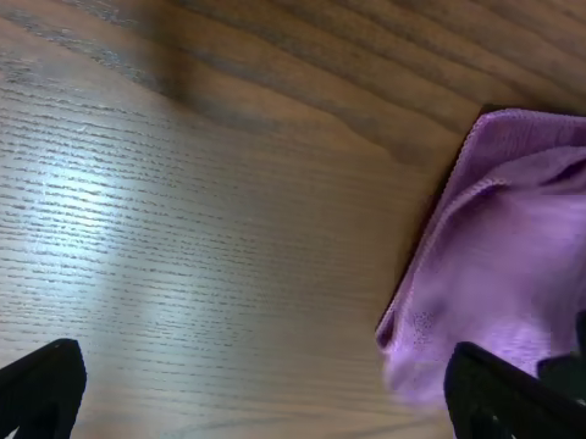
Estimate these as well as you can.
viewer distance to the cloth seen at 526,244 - 9.1in
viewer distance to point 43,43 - 5.2in
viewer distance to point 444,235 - 8.4in
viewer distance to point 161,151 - 6.3in
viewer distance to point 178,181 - 6.6in
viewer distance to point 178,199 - 6.8in
